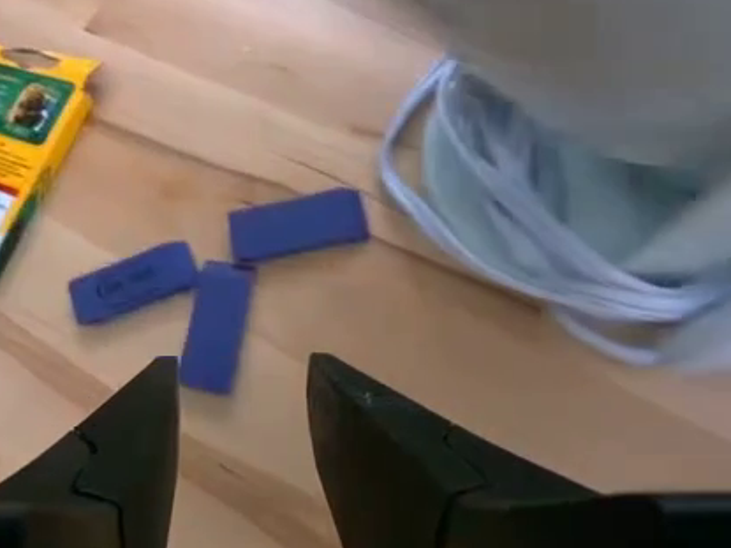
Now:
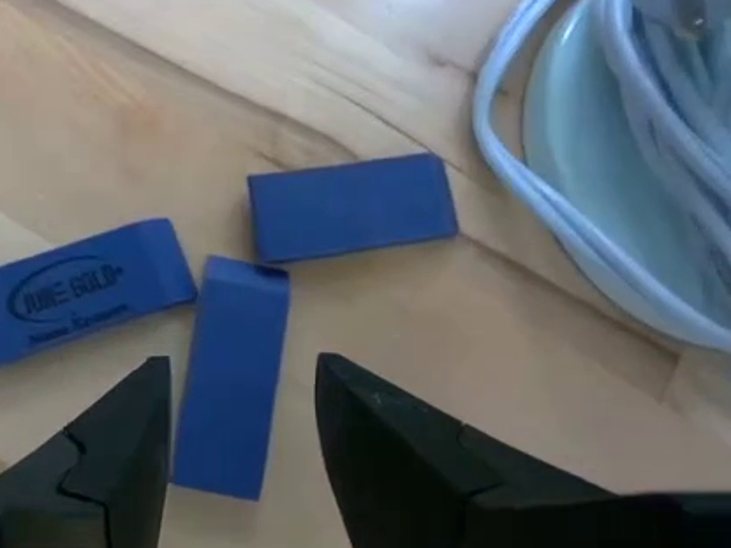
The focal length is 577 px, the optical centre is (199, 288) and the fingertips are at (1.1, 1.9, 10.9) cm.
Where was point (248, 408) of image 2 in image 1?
[225, 345]
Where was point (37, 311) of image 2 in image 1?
[111, 293]
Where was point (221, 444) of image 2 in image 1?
[207, 364]
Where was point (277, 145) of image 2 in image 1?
[251, 193]
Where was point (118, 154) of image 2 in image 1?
[159, 207]
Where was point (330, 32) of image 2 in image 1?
[285, 123]
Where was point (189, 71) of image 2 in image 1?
[199, 158]
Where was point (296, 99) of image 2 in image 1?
[263, 165]
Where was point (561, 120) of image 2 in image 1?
[427, 160]
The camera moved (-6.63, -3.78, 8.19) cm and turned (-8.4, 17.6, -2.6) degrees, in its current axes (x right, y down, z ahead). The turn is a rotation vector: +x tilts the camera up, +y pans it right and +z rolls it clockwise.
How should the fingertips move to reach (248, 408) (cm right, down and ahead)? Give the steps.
Match in image 1: (225, 345)
Lens distortion: small
Corrected for the turn = (225, 345) rotated by (8.4, -17.6, 2.6) degrees = (43, 257)
Disparity in x = 43 - 248 = -205 px
Pixels from centre = 43 - 199 = -156 px
Depth = (focal length × move right - pixels from centre × move ahead) / disparity = (577 × (-6.63) - (-156) × 8.19) / (-205) = (-3825.51 - (-1277.64)) / (-205) = -2547.87 / (-205) = 12.4 cm
Right of the camera = (x - centre x) × depth / focal length = (248 - 199) × 12.4 / 577 = 1.1 cm
Down from the camera = (y - centre y) × depth / focal length = (408 - 288) × 12.4 / 577 = 2.6 cm
Offset = (right, down, depth) - fingertips = (1.1, 2.6, 12.4) - (1.1, 1.9, 10.9) = (0.0, 0.7, 1.5) cm
Would closing now pinch that exact spot? maybe
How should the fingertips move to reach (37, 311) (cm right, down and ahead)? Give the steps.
Match in image 1: (111, 293)
Lens distortion: small
Corrected for the turn = (111, 293) rotated by (8.4, -17.6, 2.6) degrees = (-86, 194)
Disparity in x = -86 - 37 = -123 px
Pixels from centre = -86 - 199 = -285 px
Depth = (focal length × move right - pixels from centre × move ahead) / disparity = (577 × (-6.63) - (-285) × 8.19) / (-123) = (-3825.51 - (-2334.15)) / (-123) = -1491.36 / (-123) = 12.1 cm
Right of the camera = (x - centre x) × depth / focal length = (37 - 199) × 12.1 / 577 = -3.4 cm
Down from the camera = (y - centre y) × depth / focal length = (311 - 288) × 12.1 / 577 = 0.5 cm
Offset = (right, down, depth) - fingertips = (-3.4, 0.5, 12.1) - (1.1, 1.9, 10.9) = (-4.5, -1.4, 1.2) cm
Would closing now pinch that exact spot? no
